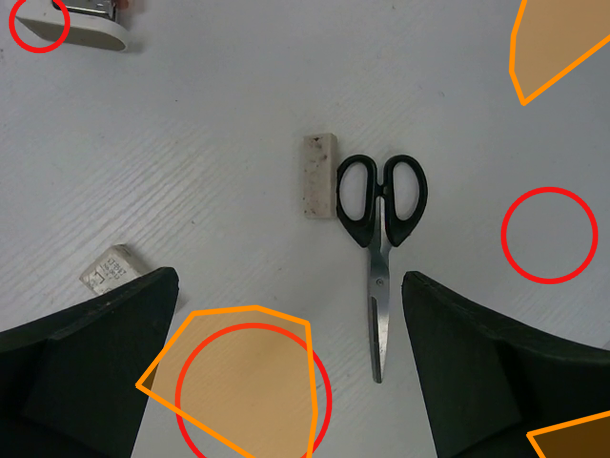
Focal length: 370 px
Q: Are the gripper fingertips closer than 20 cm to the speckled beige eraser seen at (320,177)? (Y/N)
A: Y
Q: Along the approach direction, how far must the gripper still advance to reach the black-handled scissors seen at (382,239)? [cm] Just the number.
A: 7.8
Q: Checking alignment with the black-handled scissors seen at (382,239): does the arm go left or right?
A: right
